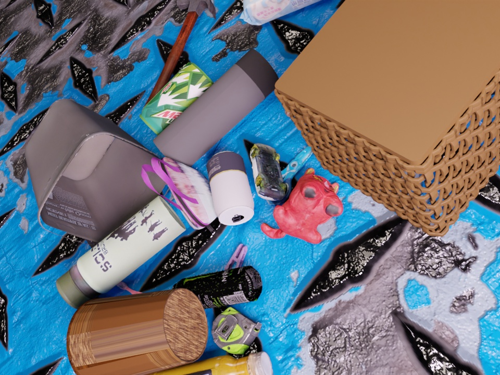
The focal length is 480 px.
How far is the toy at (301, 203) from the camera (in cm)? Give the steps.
Endpoints: (320, 176), (272, 238)
Actual size ≈ 12.0 cm
Size in pixels = √((320 − 272)² + (238 − 176)²) = 78 px
Distance = focal length × actual size ÷ size in pixels = 480 × 12.0 ÷ 78 = 73.8 cm
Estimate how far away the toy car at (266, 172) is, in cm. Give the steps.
Endpoints: (263, 144), (274, 201)
Actual size ≈ 9.4 cm
Size in pixels = √((274 − 263)² + (201 − 144)²) = 58 px
Distance = focal length × actual size ÷ size in pixels = 480 × 9.4 ÷ 58 = 77.8 cm
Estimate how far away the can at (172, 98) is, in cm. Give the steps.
Endpoints: (146, 124), (202, 70)
Actual size ≈ 15.0 cm
Size in pixels = √((202 − 146)² + (124 − 70)²) = 78 px
Distance = focal length × actual size ÷ size in pixels = 480 × 15.0 ÷ 78 = 92.3 cm
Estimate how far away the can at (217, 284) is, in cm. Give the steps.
Endpoints: (173, 288), (257, 271)
Actual size ≈ 13.0 cm
Size in pixels = √((257 − 173)² + (288 − 271)²) = 86 px
Distance = focal length × actual size ÷ size in pixels = 480 × 13.0 ÷ 86 = 72.6 cm
